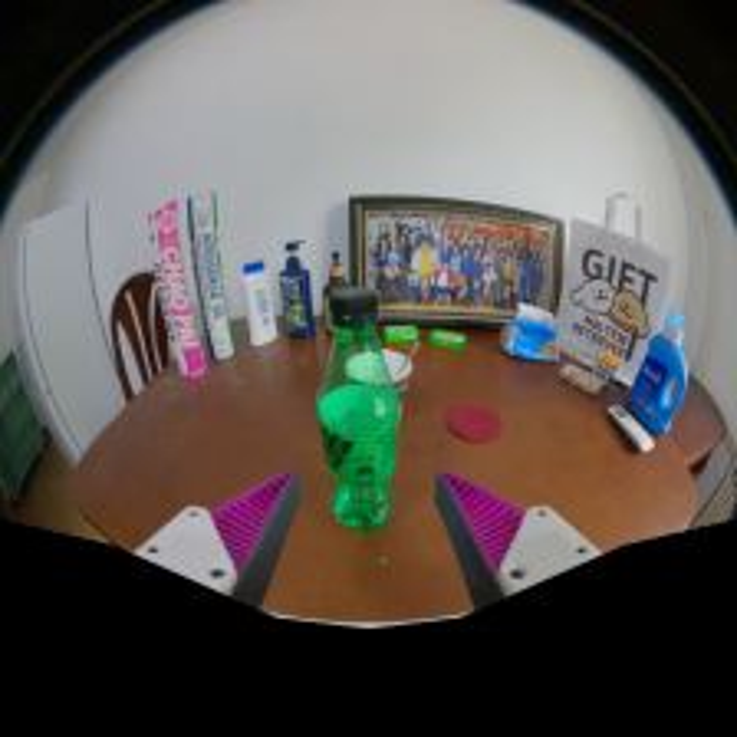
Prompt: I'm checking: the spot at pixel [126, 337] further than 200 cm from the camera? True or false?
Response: false

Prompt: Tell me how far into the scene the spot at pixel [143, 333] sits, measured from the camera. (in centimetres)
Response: Around 73.6 cm.

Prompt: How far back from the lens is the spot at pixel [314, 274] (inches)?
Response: Around 32.0 in.

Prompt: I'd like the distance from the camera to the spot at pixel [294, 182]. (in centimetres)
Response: The camera is 67.2 cm from the spot at pixel [294, 182].

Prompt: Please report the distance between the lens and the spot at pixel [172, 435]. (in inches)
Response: Maybe 15.7 in.

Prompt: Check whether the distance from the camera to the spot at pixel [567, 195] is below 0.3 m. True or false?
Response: false

